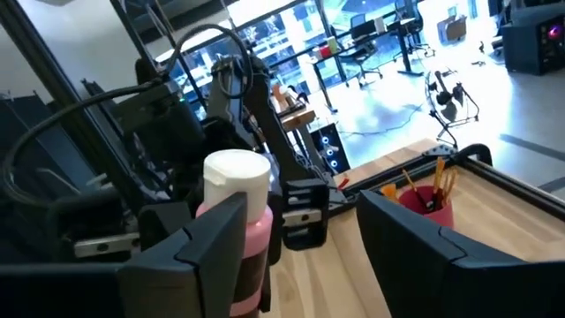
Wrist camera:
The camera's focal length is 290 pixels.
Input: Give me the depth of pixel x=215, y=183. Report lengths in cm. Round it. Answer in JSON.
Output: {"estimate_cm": 11}
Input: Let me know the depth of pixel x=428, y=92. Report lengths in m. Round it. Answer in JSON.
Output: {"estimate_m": 2.48}
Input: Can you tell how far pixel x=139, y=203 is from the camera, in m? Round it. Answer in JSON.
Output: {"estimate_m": 0.64}
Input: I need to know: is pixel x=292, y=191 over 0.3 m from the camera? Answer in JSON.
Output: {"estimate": false}
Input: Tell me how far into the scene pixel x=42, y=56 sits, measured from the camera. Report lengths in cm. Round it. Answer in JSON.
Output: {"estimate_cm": 52}
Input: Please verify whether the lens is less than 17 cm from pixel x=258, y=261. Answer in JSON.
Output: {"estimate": true}
